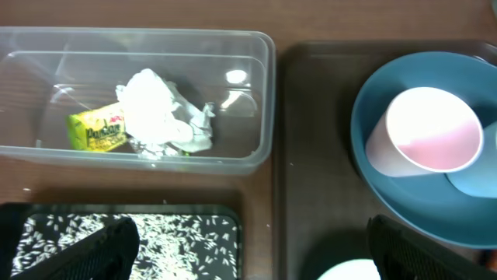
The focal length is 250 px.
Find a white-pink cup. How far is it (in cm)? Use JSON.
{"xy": [425, 141], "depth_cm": 26.2}
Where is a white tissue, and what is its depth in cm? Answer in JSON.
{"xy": [165, 120], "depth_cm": 25.2}
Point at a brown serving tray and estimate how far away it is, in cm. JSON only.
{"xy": [327, 203], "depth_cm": 28.0}
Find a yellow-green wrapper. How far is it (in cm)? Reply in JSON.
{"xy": [95, 125], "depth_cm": 30.6}
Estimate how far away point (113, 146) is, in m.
0.305
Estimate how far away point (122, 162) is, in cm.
24.0
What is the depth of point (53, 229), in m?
0.285
